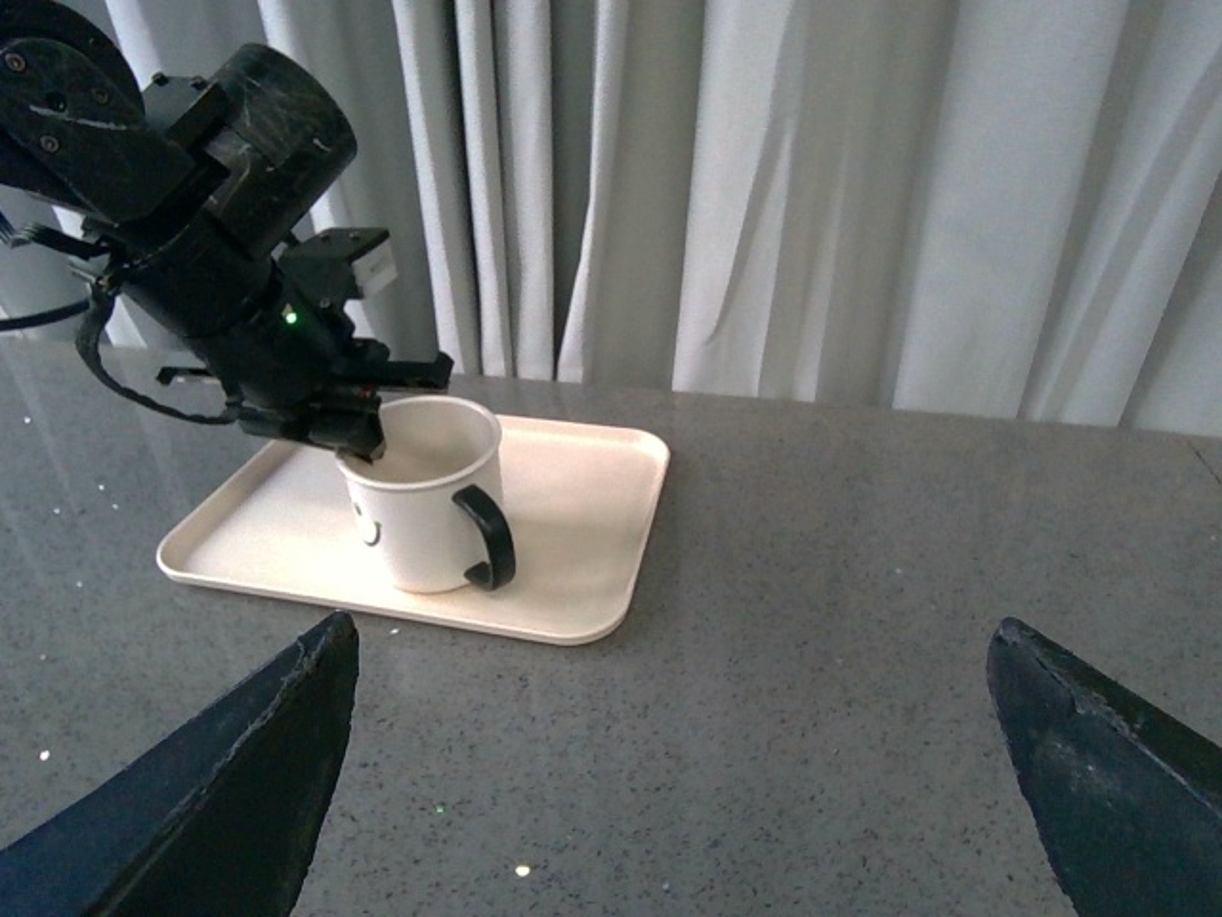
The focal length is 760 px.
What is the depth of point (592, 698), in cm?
39.3
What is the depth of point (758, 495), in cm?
54.8
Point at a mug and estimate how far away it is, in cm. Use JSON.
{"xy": [426, 501], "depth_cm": 40.7}
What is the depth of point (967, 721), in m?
0.379
